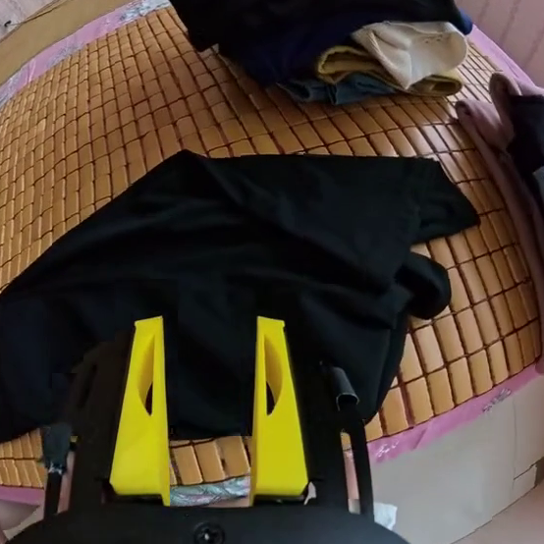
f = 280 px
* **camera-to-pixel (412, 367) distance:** 23.6 cm
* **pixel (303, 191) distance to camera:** 27.4 cm
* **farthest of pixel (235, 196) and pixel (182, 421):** Pixel (235, 196)
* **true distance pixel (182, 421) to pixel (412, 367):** 22.0 cm
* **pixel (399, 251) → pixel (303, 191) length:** 10.6 cm
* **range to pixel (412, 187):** 27.6 cm
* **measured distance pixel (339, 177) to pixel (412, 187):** 8.0 cm
